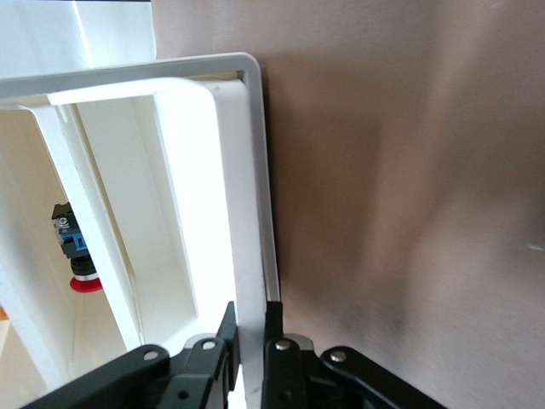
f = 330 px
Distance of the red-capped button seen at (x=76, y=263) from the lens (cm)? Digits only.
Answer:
28.3
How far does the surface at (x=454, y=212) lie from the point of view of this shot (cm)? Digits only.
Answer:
14.4
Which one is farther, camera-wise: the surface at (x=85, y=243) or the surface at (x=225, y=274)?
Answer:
surface at (x=85, y=243)
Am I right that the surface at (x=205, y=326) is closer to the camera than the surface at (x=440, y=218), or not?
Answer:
no
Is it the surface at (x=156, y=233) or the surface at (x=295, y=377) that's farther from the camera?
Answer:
surface at (x=156, y=233)
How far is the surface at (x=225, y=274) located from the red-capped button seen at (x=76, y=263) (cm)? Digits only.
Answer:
15.2
